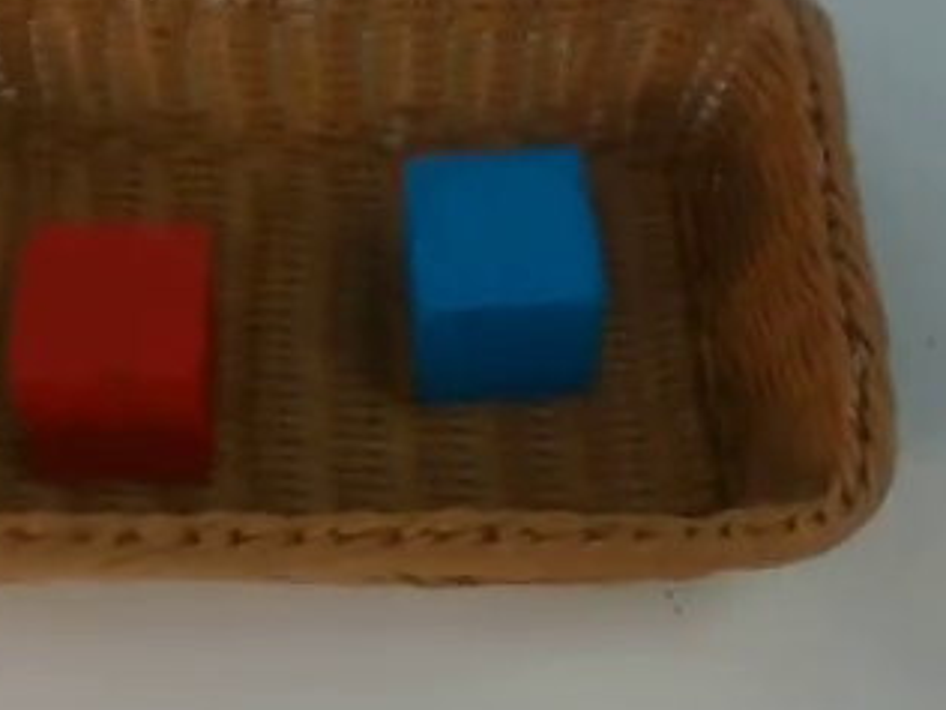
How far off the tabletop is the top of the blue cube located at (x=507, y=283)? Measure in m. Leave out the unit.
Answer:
0.065
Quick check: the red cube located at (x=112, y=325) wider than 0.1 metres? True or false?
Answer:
False.
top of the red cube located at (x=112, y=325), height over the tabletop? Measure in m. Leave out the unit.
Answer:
0.065
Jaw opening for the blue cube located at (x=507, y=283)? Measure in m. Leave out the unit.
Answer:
0.051
